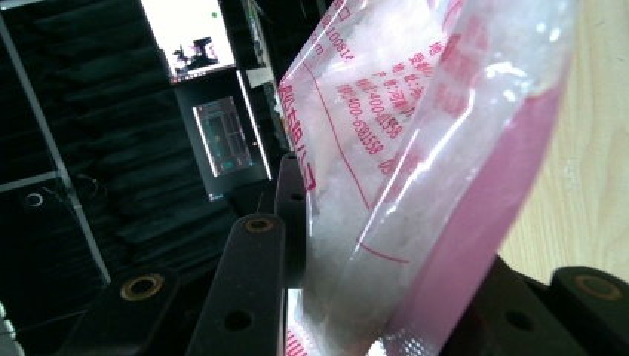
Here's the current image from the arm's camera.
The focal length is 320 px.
1. I want to know how far the bag at pixel (416, 149) is from the camera.
The camera is 7 centimeters from the bag at pixel (416, 149).
2. please estimate depth for the spot at pixel (169, 68)
180 centimeters or so.
3. Between the bag at pixel (416, 149) and the spot at pixel (198, 51), how far is it?
approx 197 centimeters
4. Tell me the distance from the camera to the spot at pixel (88, 181).
Close to 251 centimeters.
